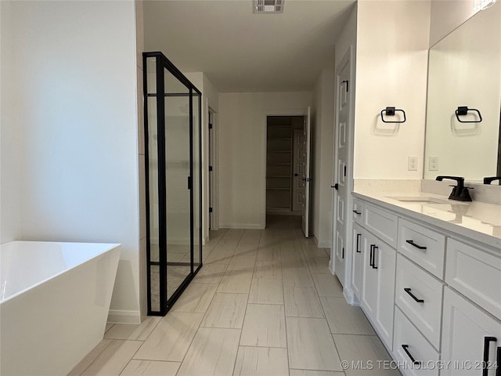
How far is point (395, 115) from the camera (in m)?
2.385
